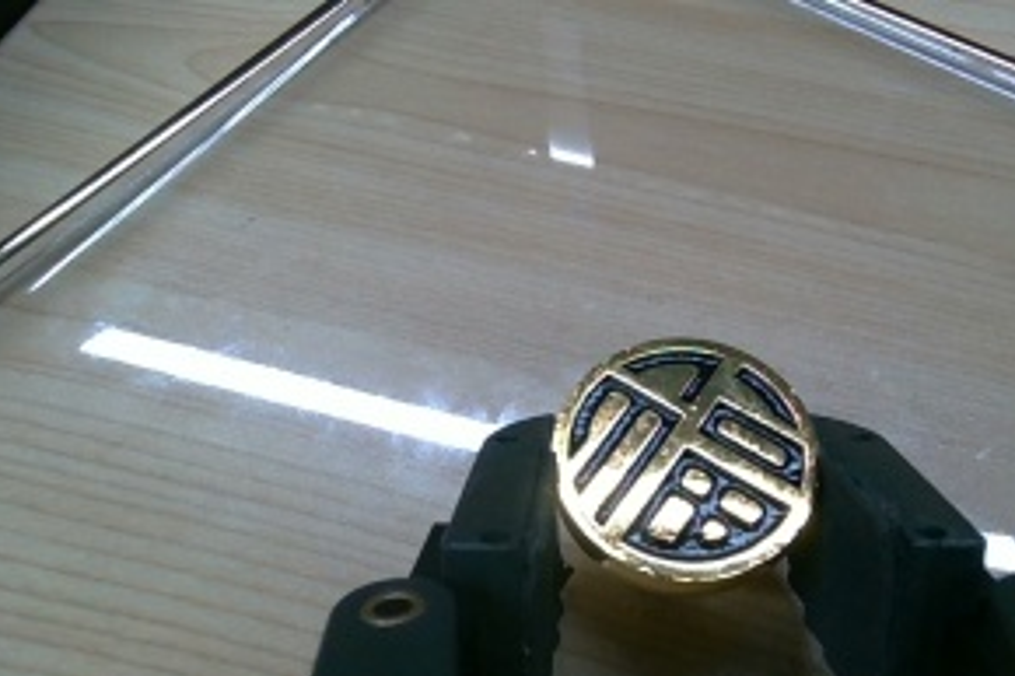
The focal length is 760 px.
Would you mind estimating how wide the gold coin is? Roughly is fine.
About 29 millimeters
